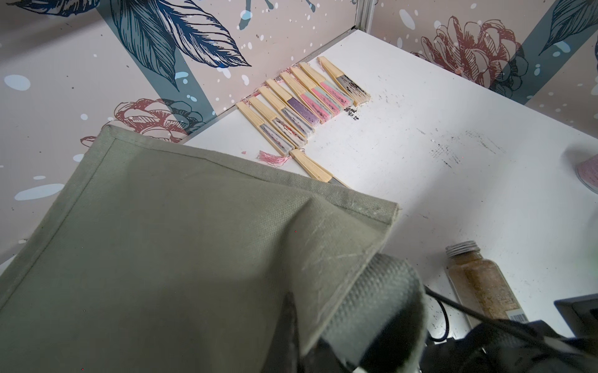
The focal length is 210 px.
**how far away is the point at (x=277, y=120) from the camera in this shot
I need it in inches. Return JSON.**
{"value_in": 19.7}

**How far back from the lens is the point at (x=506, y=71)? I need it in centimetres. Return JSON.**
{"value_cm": 51.2}

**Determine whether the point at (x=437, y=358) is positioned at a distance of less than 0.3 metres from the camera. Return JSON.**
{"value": true}

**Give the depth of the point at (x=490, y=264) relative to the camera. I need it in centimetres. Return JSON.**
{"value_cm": 28.5}

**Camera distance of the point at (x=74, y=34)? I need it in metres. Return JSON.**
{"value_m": 0.320}

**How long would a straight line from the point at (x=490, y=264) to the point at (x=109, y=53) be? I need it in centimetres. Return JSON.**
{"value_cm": 66.9}

